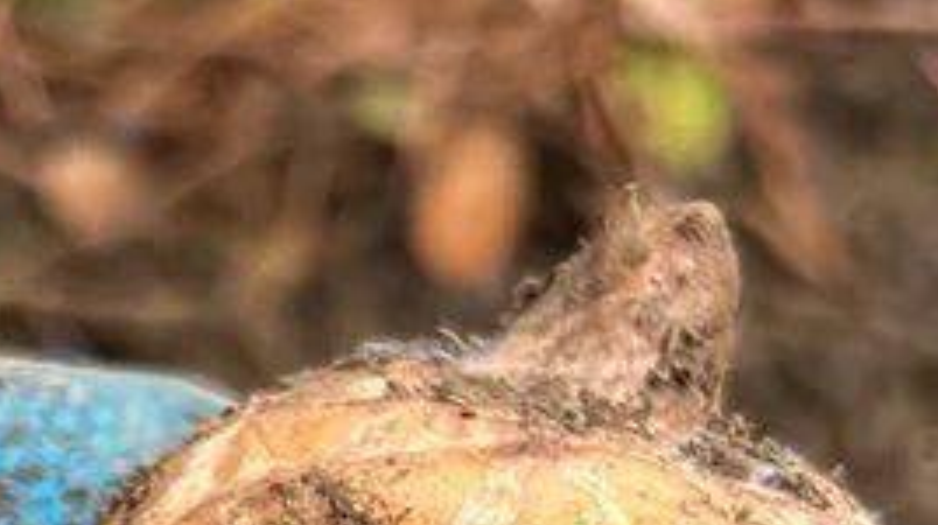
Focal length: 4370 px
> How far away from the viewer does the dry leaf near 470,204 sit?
53.9 cm
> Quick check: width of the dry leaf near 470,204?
1.4 cm
